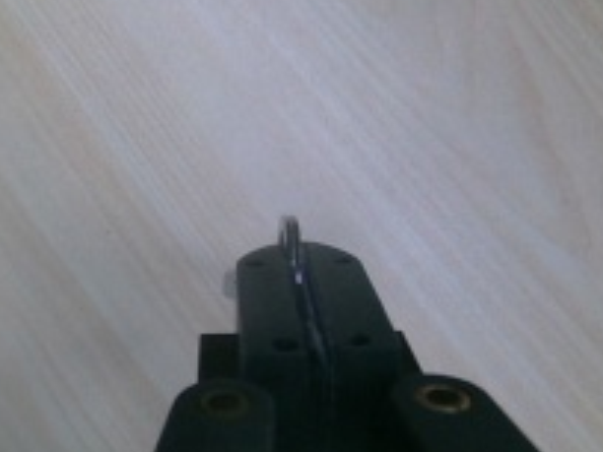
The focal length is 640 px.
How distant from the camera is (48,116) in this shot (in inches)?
7.67

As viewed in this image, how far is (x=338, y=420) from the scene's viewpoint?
0.269 feet

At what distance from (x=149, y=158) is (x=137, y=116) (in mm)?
13

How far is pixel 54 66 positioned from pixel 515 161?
14.6 centimetres

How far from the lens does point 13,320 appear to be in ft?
0.63

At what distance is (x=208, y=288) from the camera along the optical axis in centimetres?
19.7

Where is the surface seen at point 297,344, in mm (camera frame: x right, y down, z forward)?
(-1, 16, 84)

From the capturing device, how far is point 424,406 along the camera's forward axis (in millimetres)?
72

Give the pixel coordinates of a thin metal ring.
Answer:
(291,231)

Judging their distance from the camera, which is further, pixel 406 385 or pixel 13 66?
pixel 13 66

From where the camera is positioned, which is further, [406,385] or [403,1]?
[403,1]

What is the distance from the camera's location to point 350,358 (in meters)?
0.08

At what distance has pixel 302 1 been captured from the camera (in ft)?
0.67

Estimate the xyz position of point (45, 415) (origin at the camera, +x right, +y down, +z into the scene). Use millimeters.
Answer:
(-80, 59, 191)

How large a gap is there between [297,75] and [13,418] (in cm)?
13.9

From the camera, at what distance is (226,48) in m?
0.20

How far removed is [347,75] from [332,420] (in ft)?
0.46

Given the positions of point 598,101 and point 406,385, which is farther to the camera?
point 598,101
